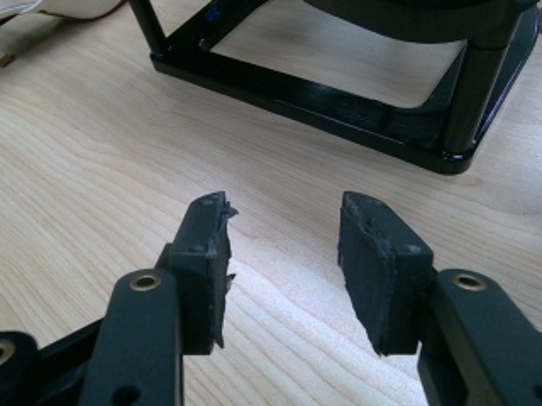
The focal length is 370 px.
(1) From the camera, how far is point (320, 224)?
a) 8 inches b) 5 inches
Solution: a
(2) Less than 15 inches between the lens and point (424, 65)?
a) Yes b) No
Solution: a
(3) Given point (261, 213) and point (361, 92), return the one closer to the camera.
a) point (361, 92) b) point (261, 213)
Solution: b
